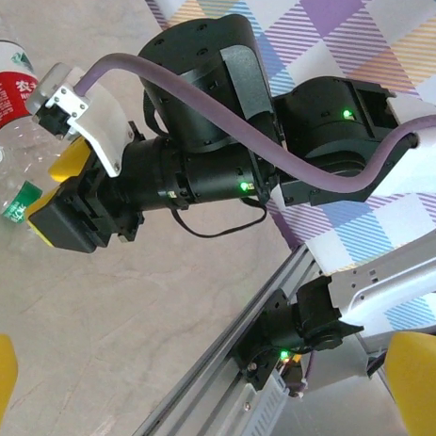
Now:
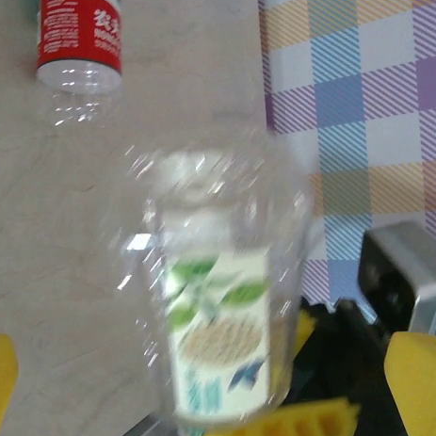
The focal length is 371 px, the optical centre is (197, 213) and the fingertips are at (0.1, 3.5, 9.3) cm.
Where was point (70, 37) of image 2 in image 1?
[6, 107]
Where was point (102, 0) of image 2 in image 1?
[18, 74]
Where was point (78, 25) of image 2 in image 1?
[8, 97]
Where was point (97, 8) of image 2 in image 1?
[16, 81]
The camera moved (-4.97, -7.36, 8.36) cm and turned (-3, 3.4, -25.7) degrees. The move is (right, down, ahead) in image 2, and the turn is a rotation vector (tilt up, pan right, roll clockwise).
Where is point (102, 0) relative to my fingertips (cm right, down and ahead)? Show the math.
In image 1: (18, 74)
Lens distortion: small
Without the rotation = (18, 74) rotated by (3, -3.4, 25.7) degrees = (73, -25)
Disparity in x = 73 - 102 = -29 px
Pixels from centre = 73 - 197 = -124 px
Depth = (focal length * move right - pixels from centre * move ahead) / disparity = (371 * (-4.97) - (-124) * 8.36) / (-29) = (-1843.87 - (-1036.64)) / (-29) = -807.23 / (-29) = 27.8 cm
Right of the camera: about -7.2 cm
Down from the camera: about -16.1 cm
Offset = (right, down, depth) - fingertips = (-7.2, -16.1, 27.8) - (0.1, 3.5, 9.3) = (-7.3, -19.6, 18.5) cm
Between the fingers? no
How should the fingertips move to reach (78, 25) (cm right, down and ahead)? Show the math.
In image 1: (8, 97)
Lens distortion: small
Without the rotation = (8, 97) rotated by (3, -3.4, 25.7) degrees = (53, -8)
Disparity in y = -8 - 25 = -33 px
Pixels from centre = -8 - 213 = -221 px
Depth = (focal length * move down - pixels from centre * move ahead) / disparity = (371 * (-7.36) - (-221) * 8.36) / (-33) = (-2730.56 - (-1847.56)) / (-33) = -883 / (-33) = 26.8 cm
Right of the camera = (x - centre x) * depth / focal length = (78 - 197) * 26.8 / 371 = -8.6 cm
Down from the camera = (y - centre y) * depth / focal length = (25 - 213) * 26.8 / 371 = -13.6 cm
Offset = (right, down, depth) - fingertips = (-8.6, -13.6, 26.8) - (0.1, 3.5, 9.3) = (-8.7, -17.1, 17.5) cm
Between the fingers? no
